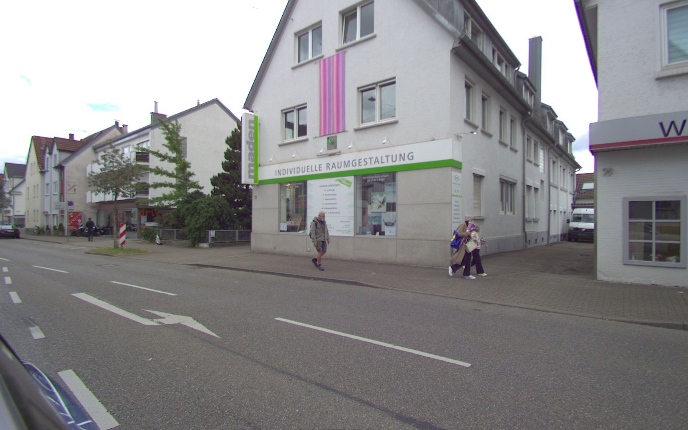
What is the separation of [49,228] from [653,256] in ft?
170

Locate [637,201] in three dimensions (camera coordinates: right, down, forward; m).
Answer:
(7.25, -0.28, 8.68)

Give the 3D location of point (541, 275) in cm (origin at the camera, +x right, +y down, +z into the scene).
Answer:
(516, 152, 908)

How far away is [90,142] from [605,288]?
4956cm

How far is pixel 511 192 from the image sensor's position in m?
16.8

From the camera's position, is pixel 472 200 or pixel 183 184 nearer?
pixel 472 200

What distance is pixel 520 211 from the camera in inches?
674

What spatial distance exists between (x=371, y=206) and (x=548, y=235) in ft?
49.1

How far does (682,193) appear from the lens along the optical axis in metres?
7.49

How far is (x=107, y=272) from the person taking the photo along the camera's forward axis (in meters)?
11.2

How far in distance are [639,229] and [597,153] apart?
6.44 ft

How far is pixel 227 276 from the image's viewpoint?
34.7 ft

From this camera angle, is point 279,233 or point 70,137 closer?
point 279,233

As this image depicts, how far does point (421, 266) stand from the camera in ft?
36.5

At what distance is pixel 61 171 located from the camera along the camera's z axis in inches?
1525

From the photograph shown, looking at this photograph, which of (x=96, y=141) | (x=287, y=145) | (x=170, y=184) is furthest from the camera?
(x=96, y=141)

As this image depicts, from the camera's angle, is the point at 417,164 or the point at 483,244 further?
the point at 417,164

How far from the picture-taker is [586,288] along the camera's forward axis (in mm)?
7610

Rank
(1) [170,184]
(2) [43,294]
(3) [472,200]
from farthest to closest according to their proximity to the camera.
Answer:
(1) [170,184], (3) [472,200], (2) [43,294]

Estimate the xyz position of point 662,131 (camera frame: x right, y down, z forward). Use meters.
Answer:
(6.59, -1.62, 7.28)

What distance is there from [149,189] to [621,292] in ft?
90.7

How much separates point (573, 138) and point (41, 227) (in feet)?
191

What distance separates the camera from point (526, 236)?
57.9 ft
